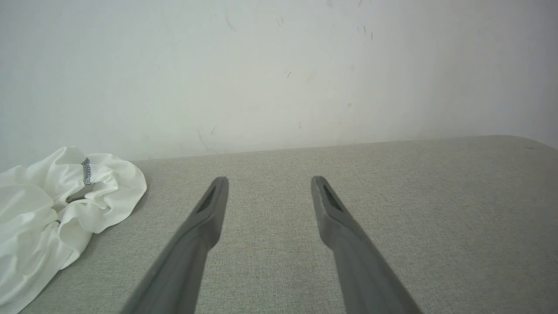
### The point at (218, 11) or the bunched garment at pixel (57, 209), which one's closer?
the bunched garment at pixel (57, 209)

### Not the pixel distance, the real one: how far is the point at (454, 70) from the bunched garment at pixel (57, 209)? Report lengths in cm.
81.0 centimetres

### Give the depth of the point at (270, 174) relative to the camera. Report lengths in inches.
14.4 inches

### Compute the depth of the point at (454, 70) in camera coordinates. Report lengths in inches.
20.1 inches

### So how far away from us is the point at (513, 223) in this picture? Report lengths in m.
0.254 metres

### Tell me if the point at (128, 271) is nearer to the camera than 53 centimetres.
yes

